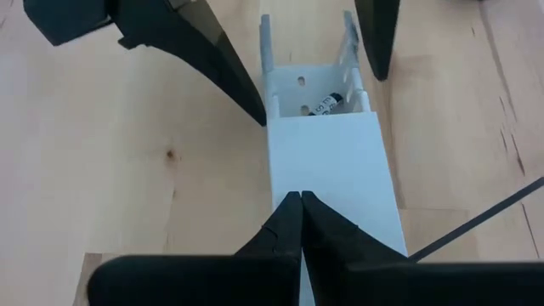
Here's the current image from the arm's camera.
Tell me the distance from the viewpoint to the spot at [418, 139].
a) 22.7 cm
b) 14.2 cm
b)
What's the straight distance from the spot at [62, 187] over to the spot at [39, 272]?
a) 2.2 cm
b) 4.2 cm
b)
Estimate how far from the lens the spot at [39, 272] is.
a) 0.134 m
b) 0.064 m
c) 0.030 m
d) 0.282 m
a)
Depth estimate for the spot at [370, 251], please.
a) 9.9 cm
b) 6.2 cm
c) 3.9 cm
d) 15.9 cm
b)
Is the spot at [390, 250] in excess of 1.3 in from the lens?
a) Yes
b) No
a)
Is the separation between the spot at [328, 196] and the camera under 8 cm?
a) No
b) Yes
a)
